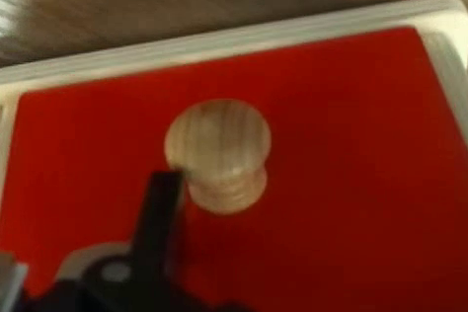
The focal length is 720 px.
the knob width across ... 2.3 cm
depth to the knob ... 16.1 cm
